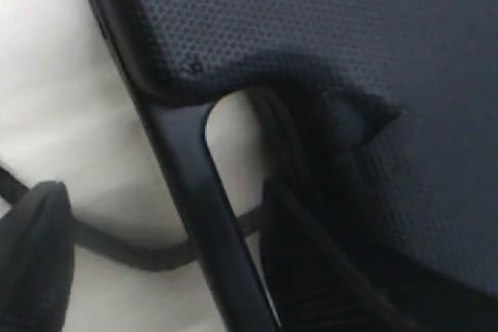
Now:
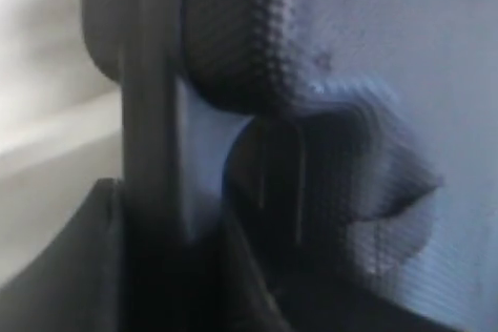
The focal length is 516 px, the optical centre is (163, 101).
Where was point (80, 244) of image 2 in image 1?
on the gripper
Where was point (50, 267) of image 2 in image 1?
on the gripper
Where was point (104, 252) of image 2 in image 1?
on the gripper
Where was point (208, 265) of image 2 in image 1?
moved
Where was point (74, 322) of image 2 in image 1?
on the gripper
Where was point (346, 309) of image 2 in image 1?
on the gripper
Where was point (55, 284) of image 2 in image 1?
on the gripper
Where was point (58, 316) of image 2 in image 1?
on the gripper
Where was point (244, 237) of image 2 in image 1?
on the gripper
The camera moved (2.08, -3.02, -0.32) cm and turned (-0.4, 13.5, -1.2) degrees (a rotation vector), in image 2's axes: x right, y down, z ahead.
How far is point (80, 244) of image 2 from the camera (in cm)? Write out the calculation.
Match in image 1: it moves with the camera, so can't triangulate
Estimated depth ≈ 8.6 cm
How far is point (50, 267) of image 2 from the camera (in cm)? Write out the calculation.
Match in image 1: it moves with the camera, so can't triangulate
Estimated depth ≈ 7.8 cm
